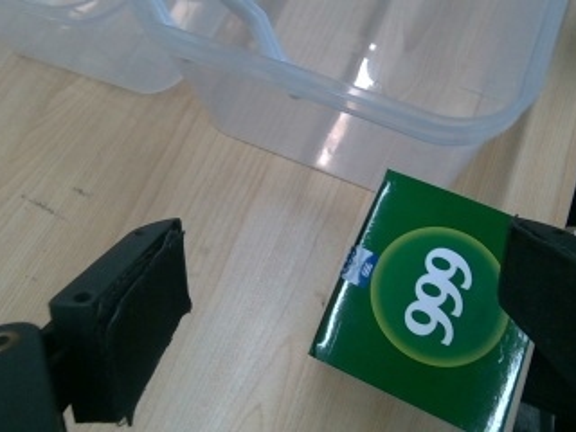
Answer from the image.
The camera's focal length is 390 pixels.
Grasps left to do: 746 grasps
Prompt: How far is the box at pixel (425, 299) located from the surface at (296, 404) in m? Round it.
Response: 0.11 m

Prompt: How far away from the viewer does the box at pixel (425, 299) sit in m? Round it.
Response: 0.15 m

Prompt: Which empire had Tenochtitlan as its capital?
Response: The Aztec Empire

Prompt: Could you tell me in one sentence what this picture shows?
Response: A green box marked 999 lies on a light wood-grain surface near clear plastic containers, with black gripper fingers at the left and right edges.

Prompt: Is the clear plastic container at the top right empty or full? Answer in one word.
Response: Empty

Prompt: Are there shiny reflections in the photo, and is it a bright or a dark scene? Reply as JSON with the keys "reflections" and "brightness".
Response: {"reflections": true, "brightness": "bright"}

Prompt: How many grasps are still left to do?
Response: There are 746 grasps left to do.

